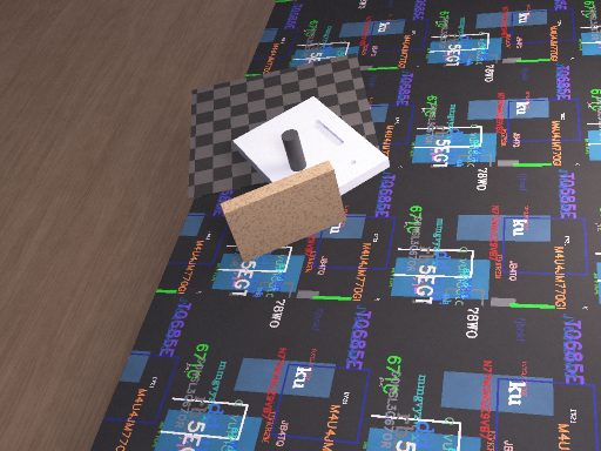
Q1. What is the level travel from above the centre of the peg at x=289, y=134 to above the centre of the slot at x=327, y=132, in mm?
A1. 82

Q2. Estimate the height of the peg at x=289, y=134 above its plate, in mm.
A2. 62

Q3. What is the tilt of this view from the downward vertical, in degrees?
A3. 45

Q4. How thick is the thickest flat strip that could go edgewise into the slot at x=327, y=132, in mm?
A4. 15

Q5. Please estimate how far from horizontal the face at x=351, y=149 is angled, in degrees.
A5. 0

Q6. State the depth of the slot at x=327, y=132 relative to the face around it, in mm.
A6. 7

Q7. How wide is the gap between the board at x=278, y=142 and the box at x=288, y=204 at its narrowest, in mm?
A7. 14

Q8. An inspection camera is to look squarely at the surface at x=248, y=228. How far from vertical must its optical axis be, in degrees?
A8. 90

